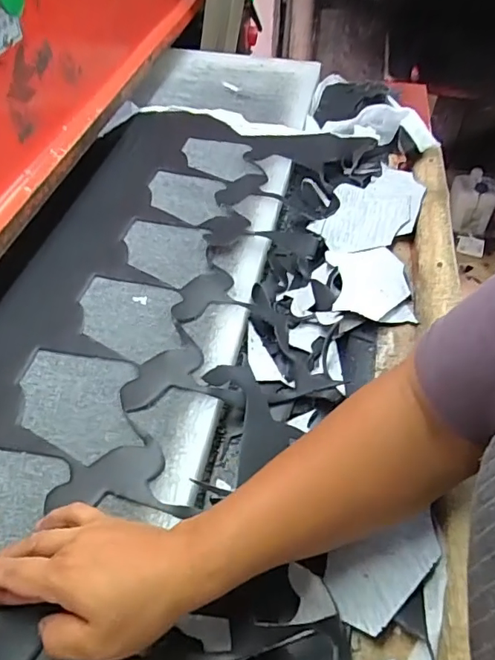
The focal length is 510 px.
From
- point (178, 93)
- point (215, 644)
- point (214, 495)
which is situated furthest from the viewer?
point (178, 93)

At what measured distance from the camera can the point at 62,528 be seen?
367 mm

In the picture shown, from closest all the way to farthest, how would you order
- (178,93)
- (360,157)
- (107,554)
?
(107,554)
(360,157)
(178,93)

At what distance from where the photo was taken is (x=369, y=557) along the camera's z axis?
39.1cm

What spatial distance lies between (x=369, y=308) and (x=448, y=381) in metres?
0.245

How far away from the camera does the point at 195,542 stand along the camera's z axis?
1.095 feet

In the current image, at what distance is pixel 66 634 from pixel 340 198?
0.567 m

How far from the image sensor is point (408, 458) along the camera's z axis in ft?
1.162

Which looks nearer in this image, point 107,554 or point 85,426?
point 107,554

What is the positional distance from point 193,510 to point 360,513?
5.27 inches

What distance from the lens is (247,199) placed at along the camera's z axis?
0.692m

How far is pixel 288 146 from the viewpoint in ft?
2.589

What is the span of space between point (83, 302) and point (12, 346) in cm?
8.6

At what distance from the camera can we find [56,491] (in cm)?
41.4

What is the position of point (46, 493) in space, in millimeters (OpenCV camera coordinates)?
(-164, 133, 413)

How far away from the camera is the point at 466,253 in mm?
2163

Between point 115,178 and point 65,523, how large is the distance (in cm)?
49.2

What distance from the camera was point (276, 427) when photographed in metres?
0.479

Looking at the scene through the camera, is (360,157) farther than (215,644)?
Yes

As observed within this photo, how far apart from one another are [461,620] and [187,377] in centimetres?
29.0

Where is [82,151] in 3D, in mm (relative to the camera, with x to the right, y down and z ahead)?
(-213, -229, 652)

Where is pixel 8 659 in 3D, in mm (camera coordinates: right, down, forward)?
(-158, 217, 334)

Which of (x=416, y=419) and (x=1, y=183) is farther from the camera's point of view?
(x=1, y=183)
